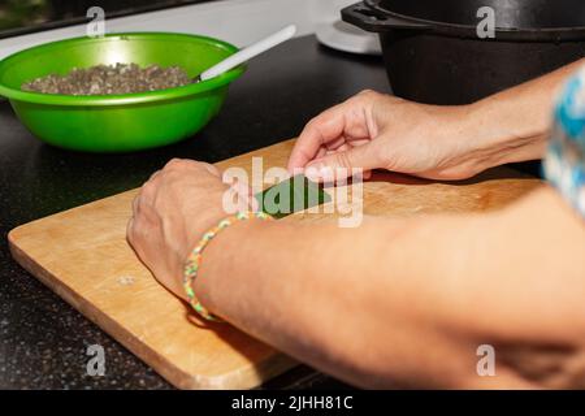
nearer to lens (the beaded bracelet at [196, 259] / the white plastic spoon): The beaded bracelet
